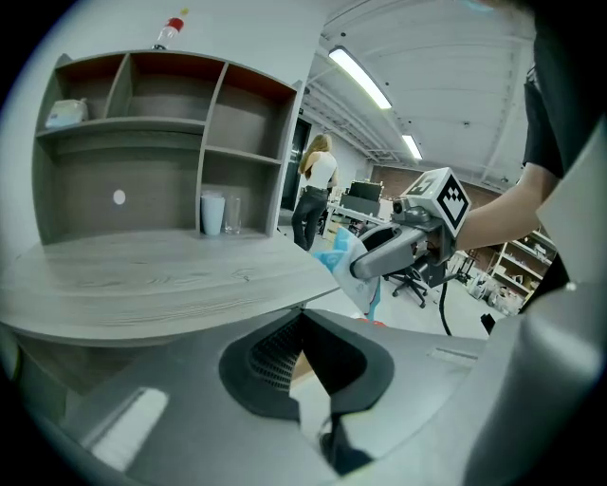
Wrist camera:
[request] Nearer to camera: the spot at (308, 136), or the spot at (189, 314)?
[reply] the spot at (189, 314)
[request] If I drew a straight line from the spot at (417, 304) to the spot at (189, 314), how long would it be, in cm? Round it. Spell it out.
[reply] two hundred fifteen centimetres
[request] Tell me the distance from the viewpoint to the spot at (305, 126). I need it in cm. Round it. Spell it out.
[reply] three hundred fifteen centimetres
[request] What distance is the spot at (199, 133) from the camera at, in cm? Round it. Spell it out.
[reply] thirty-four centimetres
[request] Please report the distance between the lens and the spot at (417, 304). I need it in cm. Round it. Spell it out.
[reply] one hundred forty-one centimetres
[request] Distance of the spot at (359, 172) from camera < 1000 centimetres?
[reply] yep
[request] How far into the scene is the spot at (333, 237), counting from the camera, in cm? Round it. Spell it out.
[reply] two hundred ninety-six centimetres
